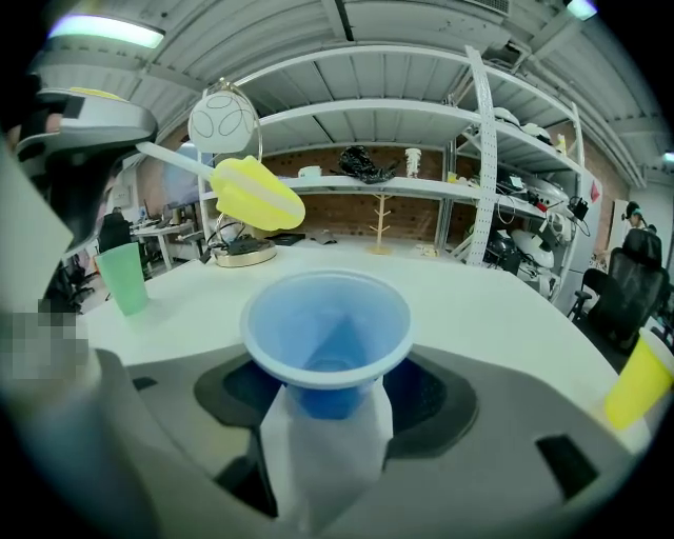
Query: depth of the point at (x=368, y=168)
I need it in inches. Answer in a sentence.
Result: I'd estimate 29.3 in.
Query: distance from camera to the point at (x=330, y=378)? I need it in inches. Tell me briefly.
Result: 2.0 in from the camera.
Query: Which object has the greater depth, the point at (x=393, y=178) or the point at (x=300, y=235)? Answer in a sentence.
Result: The point at (x=300, y=235) is more distant.
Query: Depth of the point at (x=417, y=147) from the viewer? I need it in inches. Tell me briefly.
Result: Estimated at 43.9 in.
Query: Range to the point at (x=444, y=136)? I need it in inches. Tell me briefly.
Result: 32.4 in.
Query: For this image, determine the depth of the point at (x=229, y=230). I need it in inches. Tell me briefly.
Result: Depth: 50.2 in.
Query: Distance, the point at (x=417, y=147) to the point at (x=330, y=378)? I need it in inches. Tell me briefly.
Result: Estimated: 65.7 in.
